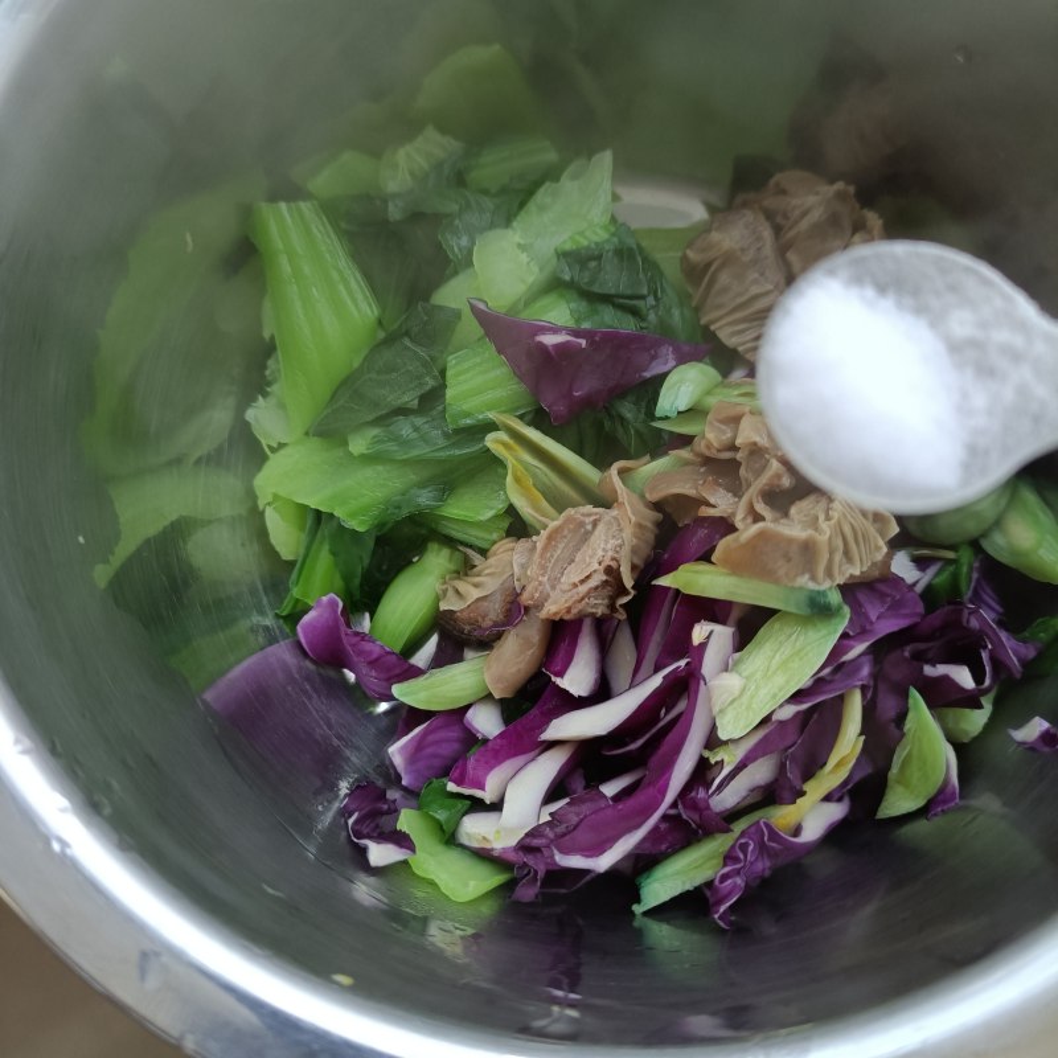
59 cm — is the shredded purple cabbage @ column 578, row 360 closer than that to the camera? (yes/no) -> Yes
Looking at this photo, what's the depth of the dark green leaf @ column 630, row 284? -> 29.4 cm
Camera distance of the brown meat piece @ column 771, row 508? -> 27.0 cm
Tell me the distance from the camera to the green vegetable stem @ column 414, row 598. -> 29.6 cm
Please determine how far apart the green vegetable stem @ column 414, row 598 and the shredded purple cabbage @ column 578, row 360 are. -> 6.1 cm
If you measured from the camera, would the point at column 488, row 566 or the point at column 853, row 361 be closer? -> The point at column 853, row 361
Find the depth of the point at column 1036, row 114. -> 28.6 cm
